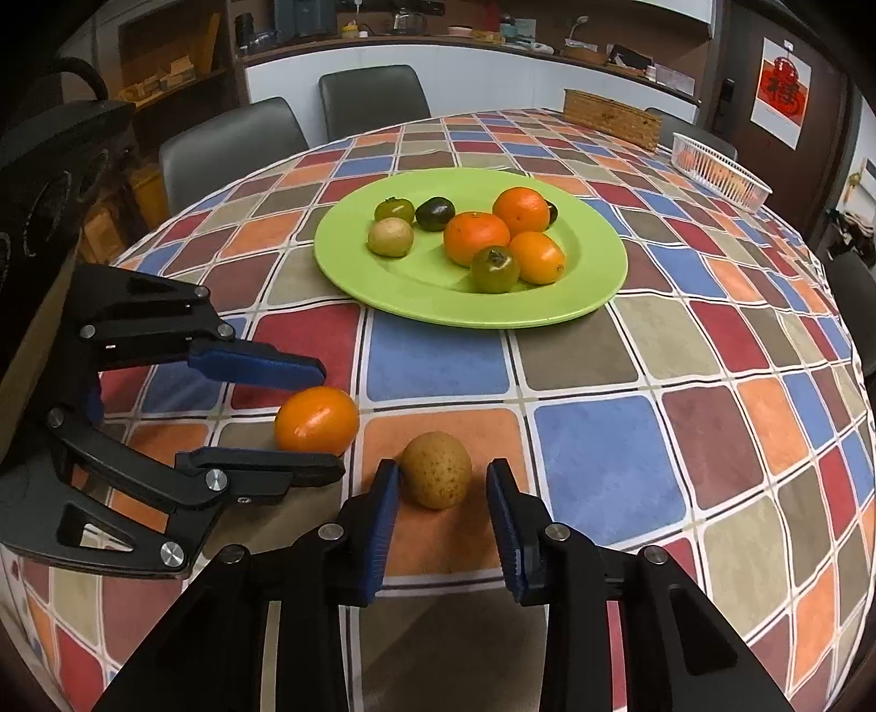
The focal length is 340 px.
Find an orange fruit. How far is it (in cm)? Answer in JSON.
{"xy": [315, 419], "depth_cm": 11.9}
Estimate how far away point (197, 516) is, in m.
0.072
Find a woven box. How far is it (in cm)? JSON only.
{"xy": [610, 126], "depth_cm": 57.5}
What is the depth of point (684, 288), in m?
0.215
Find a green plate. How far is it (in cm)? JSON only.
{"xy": [416, 296], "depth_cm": 17.1}
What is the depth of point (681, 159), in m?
0.484
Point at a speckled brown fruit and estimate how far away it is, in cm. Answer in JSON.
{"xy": [437, 477], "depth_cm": 11.2}
